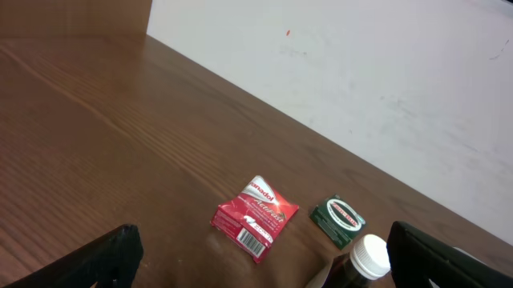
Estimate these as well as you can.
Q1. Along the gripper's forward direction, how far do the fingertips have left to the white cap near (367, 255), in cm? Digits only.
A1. 7.3

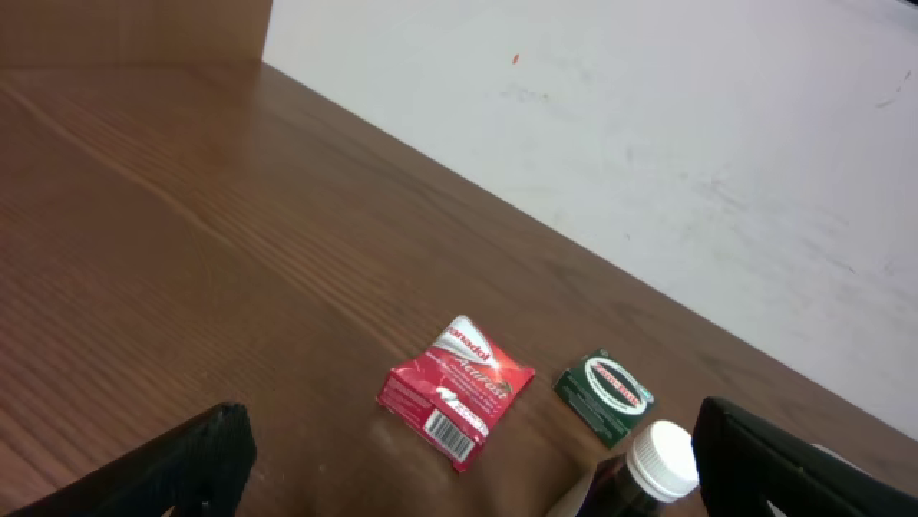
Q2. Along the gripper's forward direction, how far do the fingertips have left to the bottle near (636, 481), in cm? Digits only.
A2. 7.2

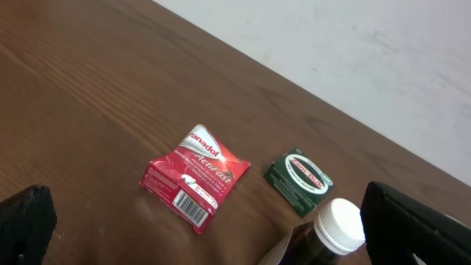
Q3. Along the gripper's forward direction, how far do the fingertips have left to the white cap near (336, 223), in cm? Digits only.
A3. 7.4

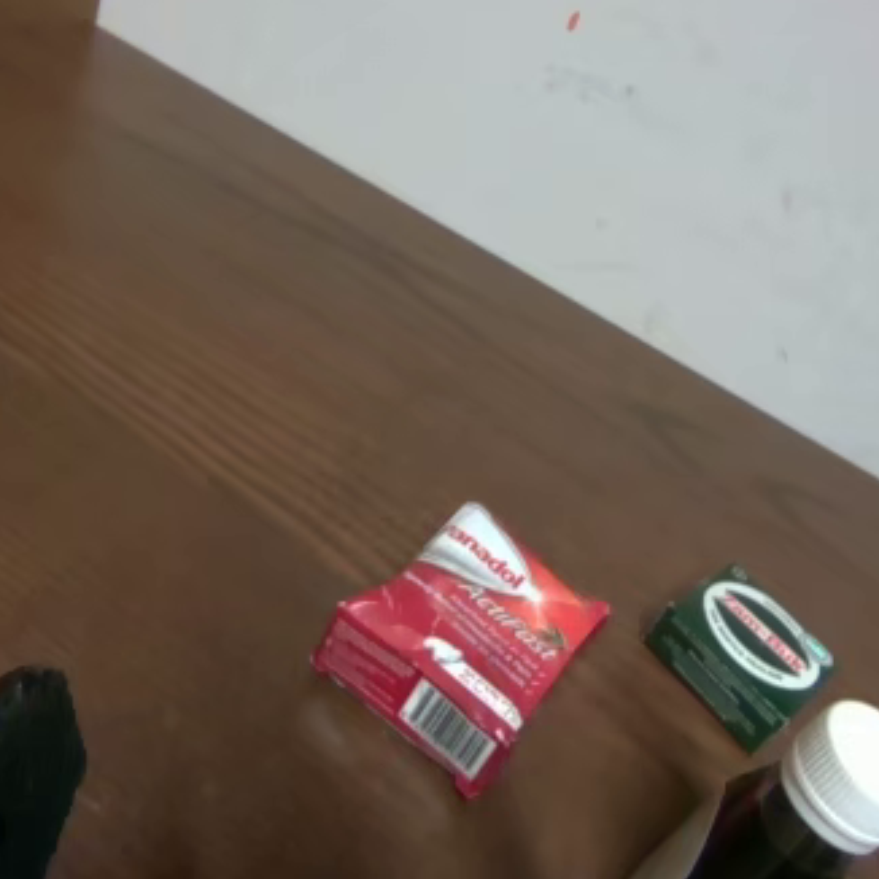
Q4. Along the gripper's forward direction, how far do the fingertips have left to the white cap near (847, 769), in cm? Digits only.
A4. 7.3

